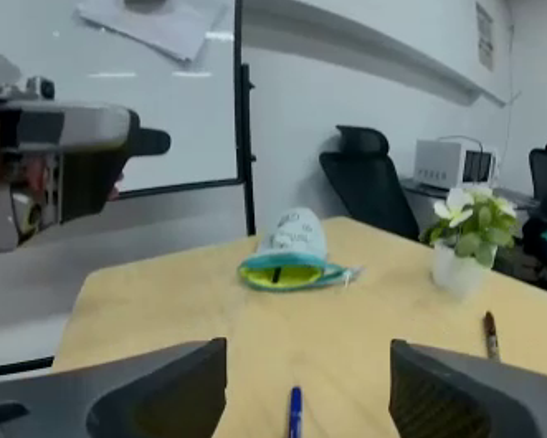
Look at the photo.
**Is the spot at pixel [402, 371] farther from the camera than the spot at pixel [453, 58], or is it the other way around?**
The spot at pixel [453, 58]

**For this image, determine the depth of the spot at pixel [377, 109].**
120.5 centimetres

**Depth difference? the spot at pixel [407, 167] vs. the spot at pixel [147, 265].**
96.6 centimetres

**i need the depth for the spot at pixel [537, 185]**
104.3 centimetres

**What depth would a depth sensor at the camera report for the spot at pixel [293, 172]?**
109.5 centimetres

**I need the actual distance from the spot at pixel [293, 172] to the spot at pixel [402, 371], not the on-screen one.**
105.9 centimetres

